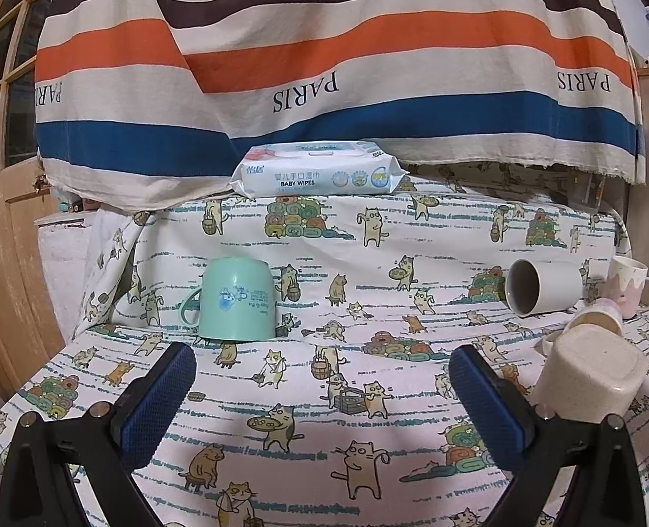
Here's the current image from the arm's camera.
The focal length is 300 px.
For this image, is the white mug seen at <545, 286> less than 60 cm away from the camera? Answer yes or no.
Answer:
yes
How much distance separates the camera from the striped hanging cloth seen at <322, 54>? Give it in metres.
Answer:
~0.379 m
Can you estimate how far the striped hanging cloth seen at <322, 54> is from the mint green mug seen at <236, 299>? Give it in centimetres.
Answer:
~37.4 cm
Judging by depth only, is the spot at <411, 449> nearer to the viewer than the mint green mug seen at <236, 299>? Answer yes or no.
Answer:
yes
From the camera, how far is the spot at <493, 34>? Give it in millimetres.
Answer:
~303 mm
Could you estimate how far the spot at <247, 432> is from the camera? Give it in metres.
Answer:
~0.202 m
